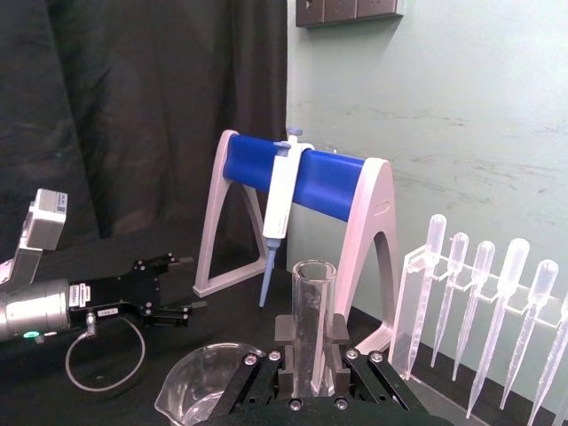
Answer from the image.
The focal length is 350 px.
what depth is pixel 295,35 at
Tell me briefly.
The camera is separated from pixel 295,35 by 34.9 in.
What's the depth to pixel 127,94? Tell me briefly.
Pixel 127,94 lies at roughly 29.6 in from the camera.
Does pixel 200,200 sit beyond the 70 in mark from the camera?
nope
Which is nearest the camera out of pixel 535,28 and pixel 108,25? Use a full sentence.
Out of pixel 535,28 and pixel 108,25, closest to the camera is pixel 535,28.
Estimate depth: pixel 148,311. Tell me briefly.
Pixel 148,311 appears at a camera distance of 16.0 in.
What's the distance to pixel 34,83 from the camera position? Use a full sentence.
From the look of it, pixel 34,83 is 24.9 in from the camera.
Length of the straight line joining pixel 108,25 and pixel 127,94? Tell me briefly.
The straight-line distance between pixel 108,25 and pixel 127,94 is 5.2 in.
